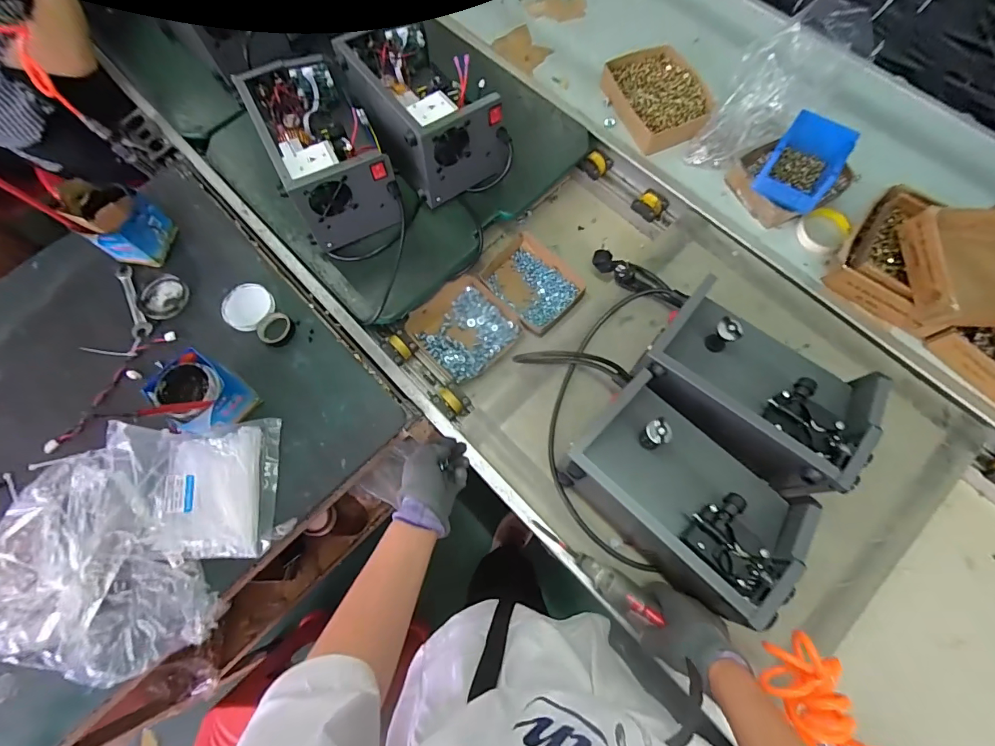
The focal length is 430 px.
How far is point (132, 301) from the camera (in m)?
0.788
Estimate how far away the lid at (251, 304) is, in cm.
77.6
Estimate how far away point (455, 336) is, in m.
0.808
